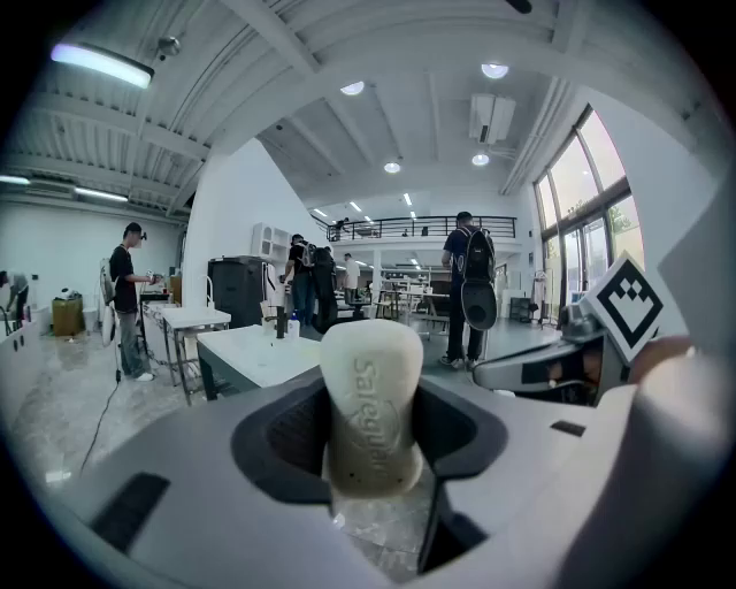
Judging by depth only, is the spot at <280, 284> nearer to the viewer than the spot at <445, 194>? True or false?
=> True.
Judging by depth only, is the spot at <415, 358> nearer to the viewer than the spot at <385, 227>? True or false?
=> True.
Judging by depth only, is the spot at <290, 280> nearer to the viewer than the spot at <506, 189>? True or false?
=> True.
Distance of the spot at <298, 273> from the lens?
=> I'd estimate 2.80 m.
